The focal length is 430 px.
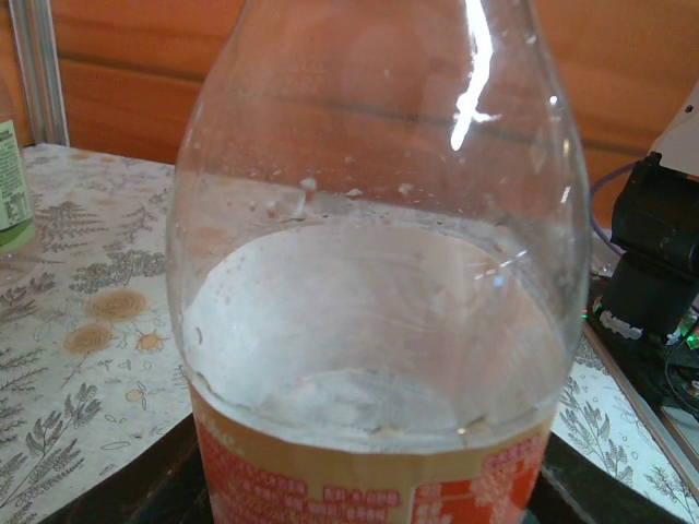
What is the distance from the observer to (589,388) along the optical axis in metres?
0.318

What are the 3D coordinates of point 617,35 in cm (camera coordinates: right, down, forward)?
(34.7, -29.3, 54.8)

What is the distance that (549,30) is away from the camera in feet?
1.817

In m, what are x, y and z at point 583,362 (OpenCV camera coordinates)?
(0.191, 0.083, 0.345)

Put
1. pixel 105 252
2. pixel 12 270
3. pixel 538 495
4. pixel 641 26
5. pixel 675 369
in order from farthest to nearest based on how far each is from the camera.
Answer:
pixel 641 26
pixel 105 252
pixel 675 369
pixel 12 270
pixel 538 495

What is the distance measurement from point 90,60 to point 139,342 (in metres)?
0.538

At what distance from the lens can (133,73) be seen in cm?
62.0

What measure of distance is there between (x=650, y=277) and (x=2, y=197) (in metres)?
0.493

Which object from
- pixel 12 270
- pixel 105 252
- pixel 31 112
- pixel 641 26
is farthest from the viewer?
pixel 31 112

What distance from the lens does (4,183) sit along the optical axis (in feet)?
0.953

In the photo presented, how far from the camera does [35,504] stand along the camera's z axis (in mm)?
185

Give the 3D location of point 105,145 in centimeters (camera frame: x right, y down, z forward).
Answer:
(-38.8, -18.3, 67.0)

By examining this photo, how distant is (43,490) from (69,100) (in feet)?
2.114

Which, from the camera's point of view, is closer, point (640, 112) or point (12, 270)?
point (12, 270)

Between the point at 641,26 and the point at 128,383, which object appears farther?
the point at 641,26

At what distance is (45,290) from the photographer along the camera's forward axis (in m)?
0.319

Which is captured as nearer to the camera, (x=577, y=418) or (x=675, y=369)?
(x=577, y=418)

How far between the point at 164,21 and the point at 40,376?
0.532 metres

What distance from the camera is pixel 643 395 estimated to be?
31.7 cm

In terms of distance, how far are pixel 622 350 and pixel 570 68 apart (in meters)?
0.410

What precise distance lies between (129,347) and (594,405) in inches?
12.78

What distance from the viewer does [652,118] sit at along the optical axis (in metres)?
0.592

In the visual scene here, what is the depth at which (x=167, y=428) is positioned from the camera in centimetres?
22.9
